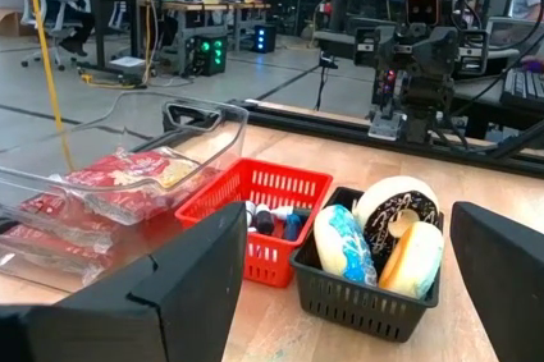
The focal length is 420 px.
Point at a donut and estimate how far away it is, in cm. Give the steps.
Location: (414, 262)
Endpoints: (393, 249), (437, 272)
Size in pixels = √((437 - 393)² + (272 - 249)²) = 50 px
Real size ≈ 3.8 cm
Distance from the camera = focal length × real size / size in pixels = 420 × 3.8 / 50 = 31.9 cm
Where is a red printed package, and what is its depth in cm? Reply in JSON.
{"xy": [27, 242], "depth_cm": 34.3}
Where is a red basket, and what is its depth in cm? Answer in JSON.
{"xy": [265, 183], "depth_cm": 48.4}
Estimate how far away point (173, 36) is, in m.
4.76
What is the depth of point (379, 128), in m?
0.79
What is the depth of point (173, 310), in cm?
6.3
